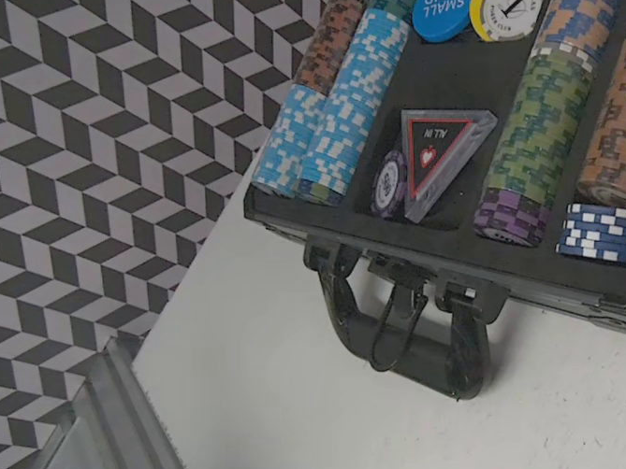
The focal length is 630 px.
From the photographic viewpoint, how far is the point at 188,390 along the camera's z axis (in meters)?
0.516

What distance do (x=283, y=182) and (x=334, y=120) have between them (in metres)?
0.048

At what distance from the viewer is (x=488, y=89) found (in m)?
0.365

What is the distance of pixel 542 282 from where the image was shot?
0.253m

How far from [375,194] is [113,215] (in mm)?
295

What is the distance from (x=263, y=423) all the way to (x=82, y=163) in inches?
10.04

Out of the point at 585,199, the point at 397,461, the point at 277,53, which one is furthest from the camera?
the point at 277,53

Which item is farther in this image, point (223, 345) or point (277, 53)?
point (277, 53)

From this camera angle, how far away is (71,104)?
55.3cm

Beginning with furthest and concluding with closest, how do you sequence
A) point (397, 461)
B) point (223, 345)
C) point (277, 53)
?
point (277, 53)
point (223, 345)
point (397, 461)

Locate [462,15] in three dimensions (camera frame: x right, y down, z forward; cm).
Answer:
(9.3, -12.6, 38.4)

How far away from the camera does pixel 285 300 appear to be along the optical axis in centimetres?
47.0

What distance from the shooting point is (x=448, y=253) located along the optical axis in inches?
11.75

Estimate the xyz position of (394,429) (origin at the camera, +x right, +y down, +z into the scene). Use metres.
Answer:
(0.047, 0.103, 0.354)

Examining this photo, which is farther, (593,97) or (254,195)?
(254,195)

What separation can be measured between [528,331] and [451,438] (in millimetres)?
67

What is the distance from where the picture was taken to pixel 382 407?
367 millimetres

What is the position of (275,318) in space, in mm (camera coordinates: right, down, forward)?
(-21, 56, 470)

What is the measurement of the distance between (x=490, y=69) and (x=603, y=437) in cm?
21.2

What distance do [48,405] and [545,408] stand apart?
485 millimetres

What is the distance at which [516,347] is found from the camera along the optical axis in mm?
314

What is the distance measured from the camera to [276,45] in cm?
58.8

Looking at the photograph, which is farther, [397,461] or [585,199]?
[397,461]
